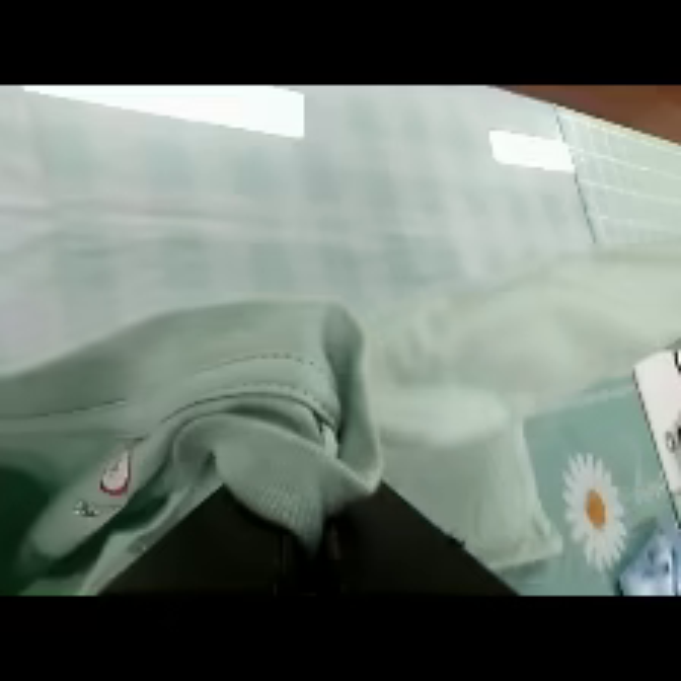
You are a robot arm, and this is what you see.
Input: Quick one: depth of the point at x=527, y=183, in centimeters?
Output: 85.7 cm.
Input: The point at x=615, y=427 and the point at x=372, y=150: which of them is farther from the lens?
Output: The point at x=615, y=427.
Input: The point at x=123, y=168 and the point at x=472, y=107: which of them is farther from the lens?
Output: The point at x=472, y=107.
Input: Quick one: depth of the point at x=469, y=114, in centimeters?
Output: 81.8 cm.
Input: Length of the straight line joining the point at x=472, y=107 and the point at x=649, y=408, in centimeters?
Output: 42.0 cm.
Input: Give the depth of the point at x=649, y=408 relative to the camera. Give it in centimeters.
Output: 89.2 cm.
